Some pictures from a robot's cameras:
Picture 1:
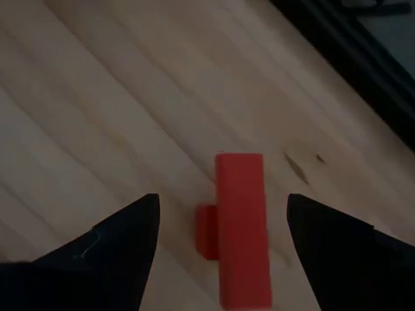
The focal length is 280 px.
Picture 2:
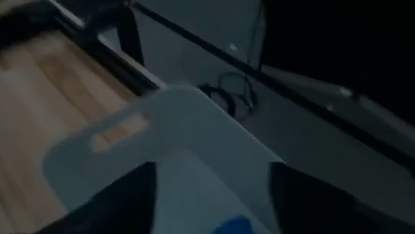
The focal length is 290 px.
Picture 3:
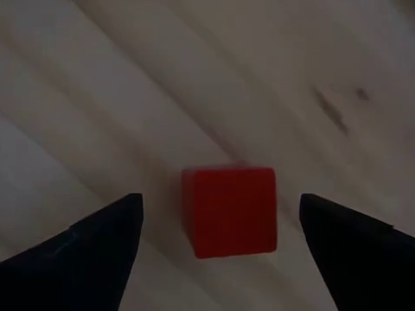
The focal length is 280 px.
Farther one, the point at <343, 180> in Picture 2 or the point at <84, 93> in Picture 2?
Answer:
The point at <343, 180> in Picture 2
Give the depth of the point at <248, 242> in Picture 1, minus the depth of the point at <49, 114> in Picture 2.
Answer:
-199 mm
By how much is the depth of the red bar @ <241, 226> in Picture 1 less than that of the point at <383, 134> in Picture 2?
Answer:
1326 mm
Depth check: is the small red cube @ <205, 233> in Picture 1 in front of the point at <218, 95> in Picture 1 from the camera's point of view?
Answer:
Yes
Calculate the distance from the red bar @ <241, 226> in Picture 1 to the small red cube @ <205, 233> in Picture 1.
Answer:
26 mm
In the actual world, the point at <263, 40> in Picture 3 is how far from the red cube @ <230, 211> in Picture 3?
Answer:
83 mm
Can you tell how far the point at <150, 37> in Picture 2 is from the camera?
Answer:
2001 mm
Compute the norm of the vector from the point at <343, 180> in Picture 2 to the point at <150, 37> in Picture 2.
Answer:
1461 mm
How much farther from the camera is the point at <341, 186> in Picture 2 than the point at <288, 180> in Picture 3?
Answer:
1120 mm
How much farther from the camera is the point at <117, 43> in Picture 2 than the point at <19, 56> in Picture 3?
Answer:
309 mm
